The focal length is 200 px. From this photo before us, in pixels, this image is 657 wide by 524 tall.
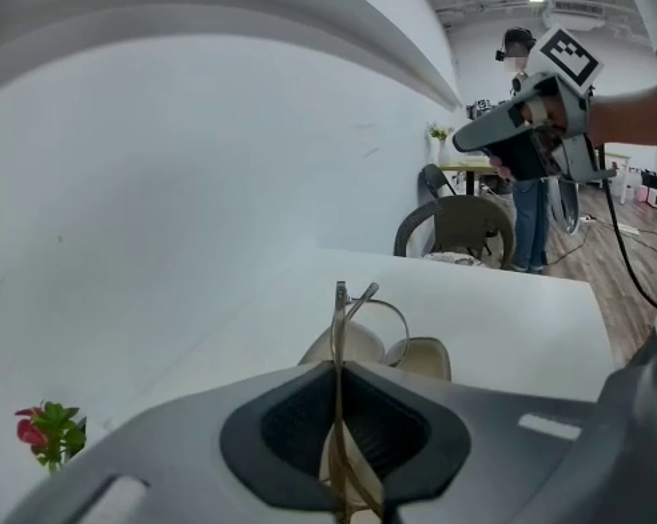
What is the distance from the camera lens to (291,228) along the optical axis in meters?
0.501

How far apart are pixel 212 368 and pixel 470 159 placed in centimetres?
211.9

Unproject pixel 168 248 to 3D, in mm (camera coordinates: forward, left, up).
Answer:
(299, 276, 24)

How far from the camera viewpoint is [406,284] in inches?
13.24

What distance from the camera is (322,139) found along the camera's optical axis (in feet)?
1.764

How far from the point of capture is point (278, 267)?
0.484 metres

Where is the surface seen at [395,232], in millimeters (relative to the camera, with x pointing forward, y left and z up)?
(996, -346, 153)

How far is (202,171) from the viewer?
32.2cm

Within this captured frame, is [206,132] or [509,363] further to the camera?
[206,132]

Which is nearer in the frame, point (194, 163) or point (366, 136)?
point (194, 163)

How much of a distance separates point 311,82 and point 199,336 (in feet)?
2.330

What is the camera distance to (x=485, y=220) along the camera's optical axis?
802mm

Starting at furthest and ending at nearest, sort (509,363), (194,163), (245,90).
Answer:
(245,90)
(194,163)
(509,363)

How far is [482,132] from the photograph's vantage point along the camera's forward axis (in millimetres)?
157

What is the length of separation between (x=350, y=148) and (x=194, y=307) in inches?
25.72

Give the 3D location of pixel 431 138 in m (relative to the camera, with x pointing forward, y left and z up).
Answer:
(1.424, -0.863, 1.058)

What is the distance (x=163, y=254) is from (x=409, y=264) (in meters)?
0.452

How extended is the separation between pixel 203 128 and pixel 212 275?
28.2 centimetres

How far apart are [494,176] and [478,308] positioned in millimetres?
3633

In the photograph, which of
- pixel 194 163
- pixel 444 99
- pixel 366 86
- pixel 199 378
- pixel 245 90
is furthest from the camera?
pixel 444 99

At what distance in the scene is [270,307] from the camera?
1.286ft

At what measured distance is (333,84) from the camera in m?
0.534

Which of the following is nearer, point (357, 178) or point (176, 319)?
point (176, 319)
